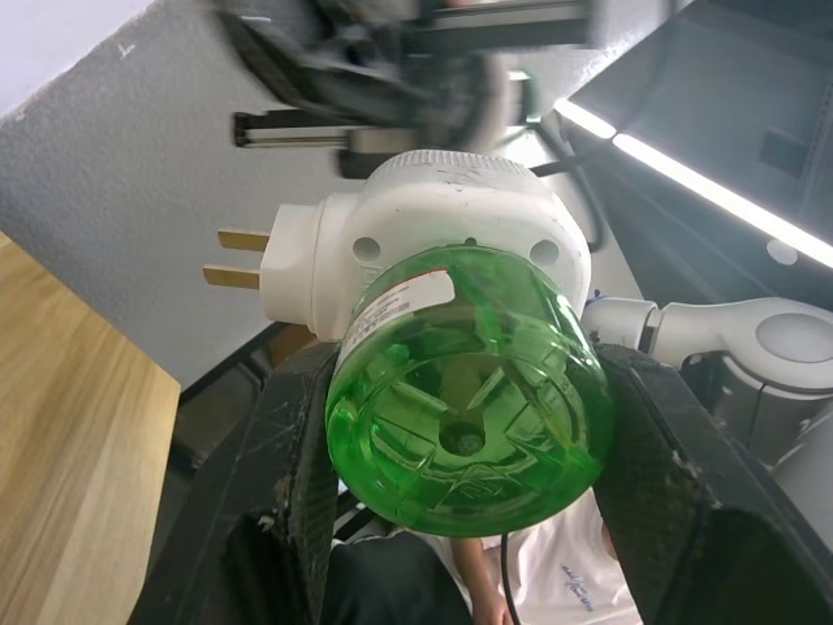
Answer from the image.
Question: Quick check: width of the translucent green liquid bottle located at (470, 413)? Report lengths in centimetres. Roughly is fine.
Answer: roughly 4 cm

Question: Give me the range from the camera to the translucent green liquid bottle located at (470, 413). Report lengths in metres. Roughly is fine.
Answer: 0.07 m or so.

